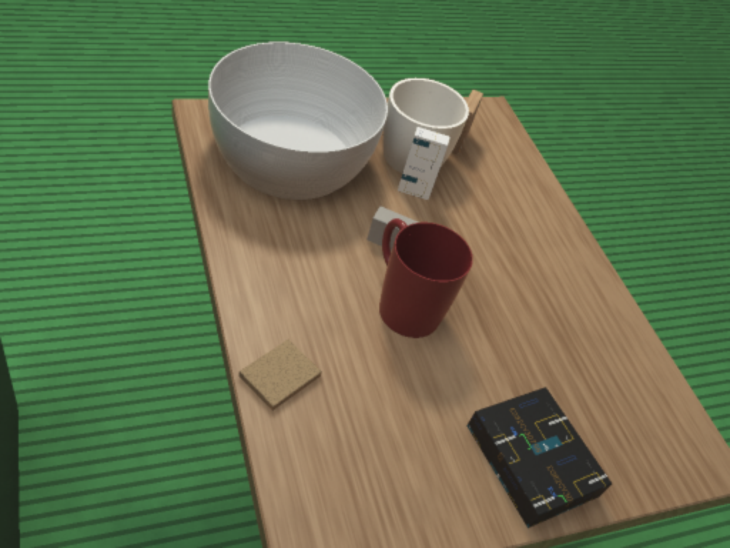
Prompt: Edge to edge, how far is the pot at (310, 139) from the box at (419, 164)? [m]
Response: ~0.041 m

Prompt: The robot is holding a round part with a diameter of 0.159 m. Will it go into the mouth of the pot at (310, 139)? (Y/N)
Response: Y

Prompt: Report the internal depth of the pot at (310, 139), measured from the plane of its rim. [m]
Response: ~0.102 m

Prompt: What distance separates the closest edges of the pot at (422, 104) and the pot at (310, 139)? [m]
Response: ~0.011 m

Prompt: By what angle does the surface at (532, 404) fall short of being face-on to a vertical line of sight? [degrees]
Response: ~0°

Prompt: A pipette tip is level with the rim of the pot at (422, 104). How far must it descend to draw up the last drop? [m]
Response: ~0.091 m

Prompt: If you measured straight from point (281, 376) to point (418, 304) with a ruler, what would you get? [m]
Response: ~0.165 m

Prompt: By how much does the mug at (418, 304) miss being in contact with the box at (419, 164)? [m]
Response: ~0.143 m

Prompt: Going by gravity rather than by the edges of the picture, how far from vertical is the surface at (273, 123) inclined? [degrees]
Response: ~89°

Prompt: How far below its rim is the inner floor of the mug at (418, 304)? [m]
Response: ~0.103 m

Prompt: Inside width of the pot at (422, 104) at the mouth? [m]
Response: ~0.102 m

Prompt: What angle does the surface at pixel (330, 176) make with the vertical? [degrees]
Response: ~10°

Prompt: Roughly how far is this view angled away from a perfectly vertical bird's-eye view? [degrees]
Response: ~43°

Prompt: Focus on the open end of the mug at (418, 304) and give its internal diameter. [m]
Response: ~0.085 m

